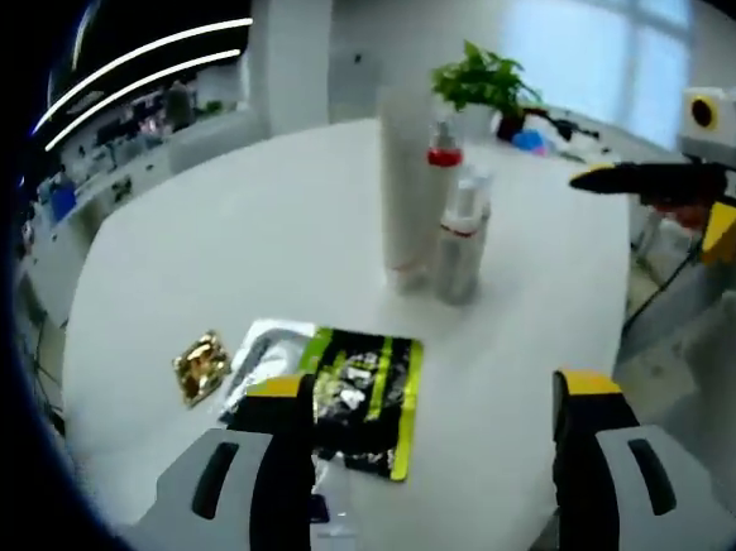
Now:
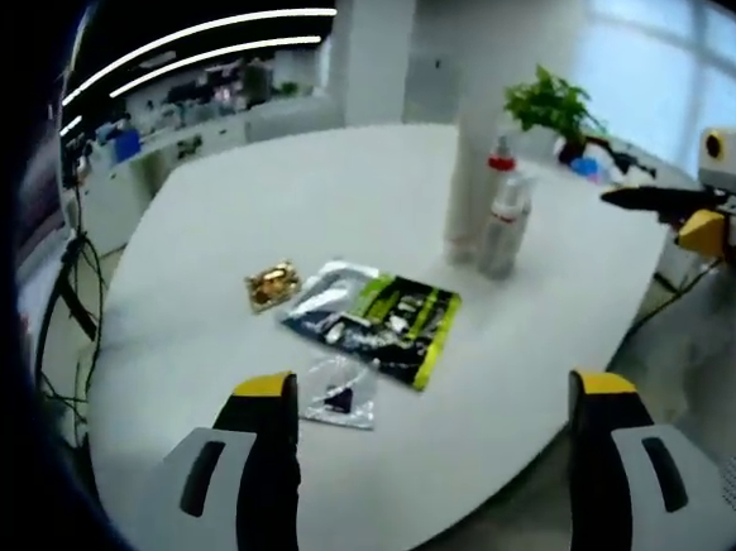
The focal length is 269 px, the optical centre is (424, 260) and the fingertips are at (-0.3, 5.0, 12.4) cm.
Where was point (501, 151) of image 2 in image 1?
[442, 141]
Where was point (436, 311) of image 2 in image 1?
[397, 370]
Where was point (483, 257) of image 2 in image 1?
[439, 280]
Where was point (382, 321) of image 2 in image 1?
[333, 399]
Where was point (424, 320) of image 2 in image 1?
[384, 385]
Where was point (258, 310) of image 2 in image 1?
[191, 404]
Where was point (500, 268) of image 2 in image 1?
[462, 291]
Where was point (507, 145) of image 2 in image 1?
[450, 134]
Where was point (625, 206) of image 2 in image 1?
[599, 191]
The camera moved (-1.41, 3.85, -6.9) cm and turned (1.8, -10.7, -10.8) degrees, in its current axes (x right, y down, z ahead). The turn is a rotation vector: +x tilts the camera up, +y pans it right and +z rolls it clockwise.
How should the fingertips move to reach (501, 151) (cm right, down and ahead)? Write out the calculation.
Match in image 1: (442, 141)
Lens distortion: too large to triangulate
Depth ≈ 28.6 cm
Right of the camera ≈ 9.0 cm
Down from the camera ≈ -12.7 cm
Offset = (right, down, depth) - fingertips = (9.0, -12.7, 28.6) - (-0.3, 5.0, 12.4) = (9.3, -17.7, 16.2) cm
Would closing now pinch that exact spot? no
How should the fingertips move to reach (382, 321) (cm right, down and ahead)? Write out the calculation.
Match in image 1: (333, 399)
Lens distortion: too large to triangulate
Depth ≈ 24.7 cm
Right of the camera = (x - centre x) × depth / focal length = (382 - 424) × 24.7 / 269 = -3.9 cm
Down from the camera = (y - centre y) × depth / focal length = (321 - 260) × 24.7 / 269 = 5.6 cm
Offset = (right, down, depth) - fingertips = (-3.9, 5.6, 24.7) - (-0.3, 5.0, 12.4) = (-3.6, 0.6, 12.3) cm
Would closing now pinch that exact spot? no
